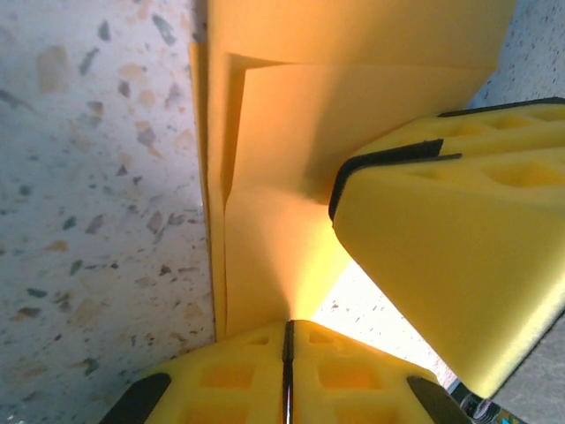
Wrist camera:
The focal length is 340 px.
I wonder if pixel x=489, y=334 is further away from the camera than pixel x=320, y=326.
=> no
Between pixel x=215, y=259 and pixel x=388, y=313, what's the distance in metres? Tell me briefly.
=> roughly 0.095 m
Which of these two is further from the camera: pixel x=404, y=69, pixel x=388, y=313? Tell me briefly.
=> Pixel x=388, y=313.
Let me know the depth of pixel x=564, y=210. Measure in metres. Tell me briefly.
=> Close to 0.041 m.
